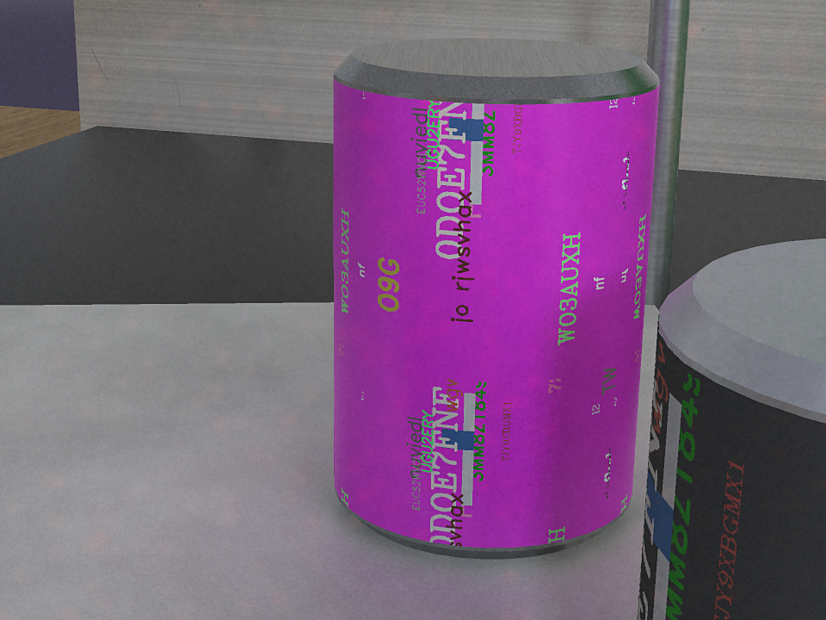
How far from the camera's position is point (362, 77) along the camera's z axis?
1.007 feet

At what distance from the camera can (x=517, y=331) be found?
1.003 feet

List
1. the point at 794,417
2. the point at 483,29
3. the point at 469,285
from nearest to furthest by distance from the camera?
1. the point at 794,417
2. the point at 469,285
3. the point at 483,29

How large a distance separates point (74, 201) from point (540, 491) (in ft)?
1.422

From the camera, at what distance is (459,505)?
31.8 centimetres

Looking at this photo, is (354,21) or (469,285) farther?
(354,21)

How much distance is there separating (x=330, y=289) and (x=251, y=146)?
0.959 feet

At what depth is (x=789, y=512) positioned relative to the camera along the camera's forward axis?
159 millimetres

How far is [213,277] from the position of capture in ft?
1.884

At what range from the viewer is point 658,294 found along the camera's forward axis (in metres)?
0.514

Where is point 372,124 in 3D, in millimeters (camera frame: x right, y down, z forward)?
(-9, -40, 304)

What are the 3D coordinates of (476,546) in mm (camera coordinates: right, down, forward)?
(14, 53, 321)

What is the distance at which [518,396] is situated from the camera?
310 millimetres

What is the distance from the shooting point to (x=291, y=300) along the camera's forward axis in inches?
21.49

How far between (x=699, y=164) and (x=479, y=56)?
0.485 meters

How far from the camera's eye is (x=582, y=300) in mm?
309

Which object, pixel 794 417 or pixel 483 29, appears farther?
pixel 483 29

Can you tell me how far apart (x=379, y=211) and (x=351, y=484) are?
0.069 metres

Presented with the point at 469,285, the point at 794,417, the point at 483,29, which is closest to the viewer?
the point at 794,417

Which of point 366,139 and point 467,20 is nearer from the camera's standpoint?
point 366,139

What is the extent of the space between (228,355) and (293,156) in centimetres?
36.6

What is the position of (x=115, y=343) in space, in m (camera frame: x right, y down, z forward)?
(-0.097, 0.011, 0.467)

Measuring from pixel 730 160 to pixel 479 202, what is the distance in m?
0.512
